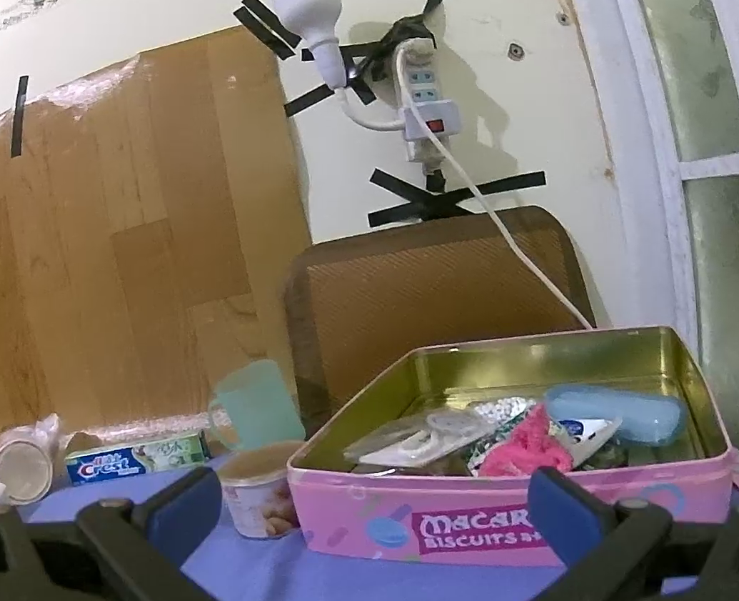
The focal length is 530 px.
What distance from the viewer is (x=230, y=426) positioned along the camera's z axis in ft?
1.938

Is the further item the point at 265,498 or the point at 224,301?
the point at 224,301

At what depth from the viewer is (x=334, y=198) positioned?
0.650 metres

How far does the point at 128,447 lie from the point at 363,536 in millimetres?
396

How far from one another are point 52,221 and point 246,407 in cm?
39.0

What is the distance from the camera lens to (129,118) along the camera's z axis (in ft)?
2.058

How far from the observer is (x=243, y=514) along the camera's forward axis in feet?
1.266

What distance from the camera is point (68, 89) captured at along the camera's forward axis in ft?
2.051

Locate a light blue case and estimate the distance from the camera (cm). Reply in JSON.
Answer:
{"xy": [614, 409], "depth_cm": 40.3}

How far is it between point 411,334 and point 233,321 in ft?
0.744

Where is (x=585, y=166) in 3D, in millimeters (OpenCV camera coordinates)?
(281, -180, 645)

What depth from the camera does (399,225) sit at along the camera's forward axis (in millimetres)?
650

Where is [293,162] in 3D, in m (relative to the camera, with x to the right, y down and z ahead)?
(-0.094, -0.171, 0.638)

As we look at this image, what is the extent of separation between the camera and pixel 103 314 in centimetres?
66.3

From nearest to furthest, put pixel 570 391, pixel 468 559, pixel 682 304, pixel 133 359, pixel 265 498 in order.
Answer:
1. pixel 468 559
2. pixel 265 498
3. pixel 570 391
4. pixel 682 304
5. pixel 133 359

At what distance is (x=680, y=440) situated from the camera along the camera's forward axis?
0.378 m

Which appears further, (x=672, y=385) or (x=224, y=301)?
(x=224, y=301)

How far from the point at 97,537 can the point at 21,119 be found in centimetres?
78.9
